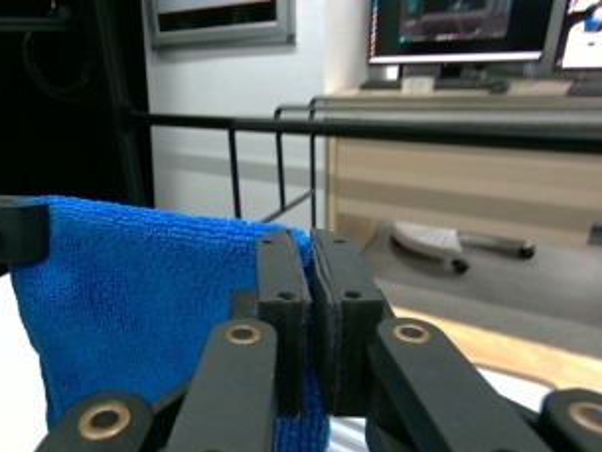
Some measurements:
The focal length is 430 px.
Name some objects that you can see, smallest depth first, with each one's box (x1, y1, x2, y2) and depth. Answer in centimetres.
- wooden desk: [328, 79, 574, 107], 138.2 cm
- black keyboard: [359, 77, 509, 93], 152.6 cm
- computer monitor: [369, 0, 553, 65], 164.8 cm
- office chair: [391, 221, 535, 274], 182.1 cm

